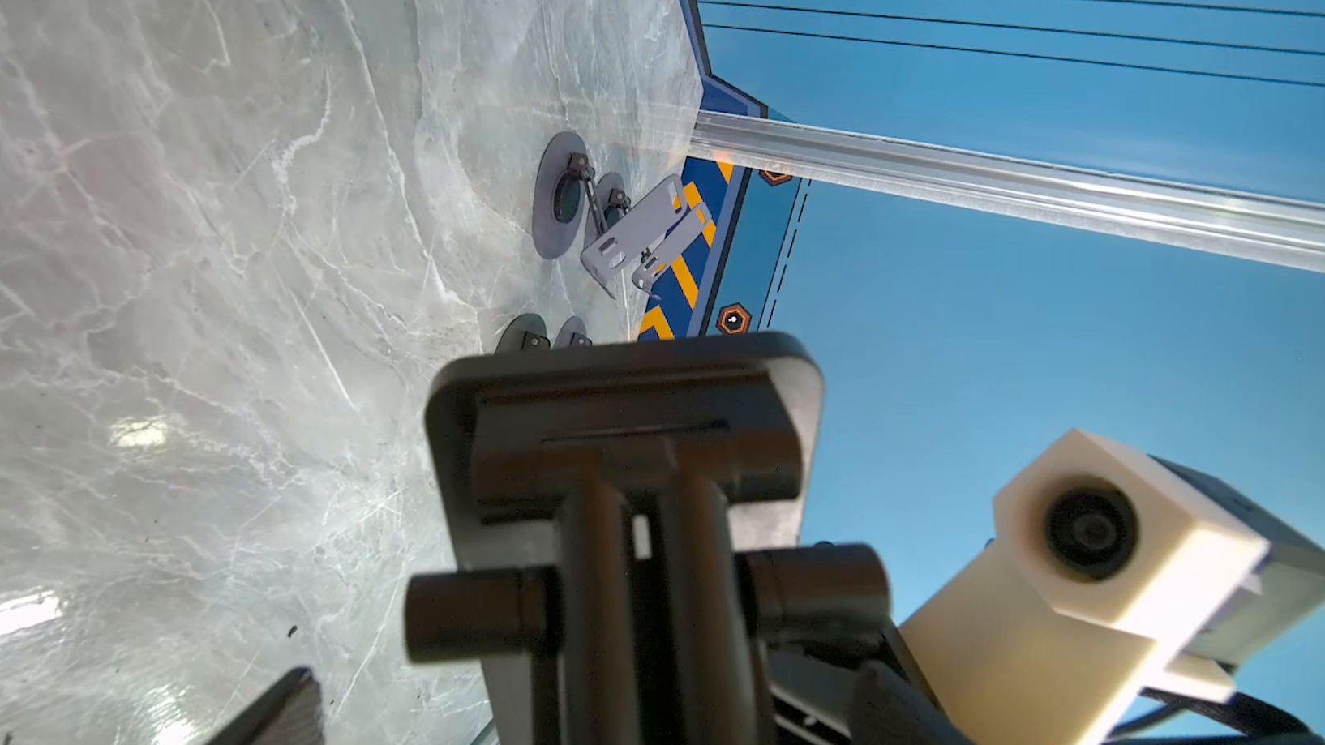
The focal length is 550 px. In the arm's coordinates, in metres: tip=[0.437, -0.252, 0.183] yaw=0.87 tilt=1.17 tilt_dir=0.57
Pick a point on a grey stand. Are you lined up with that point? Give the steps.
Grey stand: at (636, 234)
Going straight down, the gripper lands at: (24, 412)
Error right in the picture ≈ 0.289 m
Error up in the picture ≈ -0.079 m, after correcting for the viewing angle (in raw pixels, the point is above the landing spot)
Picture right, in the arm's axes = (cos(yaw), sin(yaw)) = (cos(0.87), sin(0.87)) = (0.645, 0.764)
Picture up, in the arm's axes = (-sin(yaw), cos(yaw)) = (-0.764, 0.645)
Move = error right × picture right + error up × picture up = 0.289 × (0.645, 0.764) + (-0.079) × (-0.764, 0.645) = (0.247, 0.170) m
Goal = tip + move = (0.437, -0.252) + (0.247, 0.170) = (0.684, -0.082) m
Length of the move = √(0.247² + 0.170²) = 0.300 m
Lined up (within 0.02 m)? 0.300 ≥ 0.02, so no
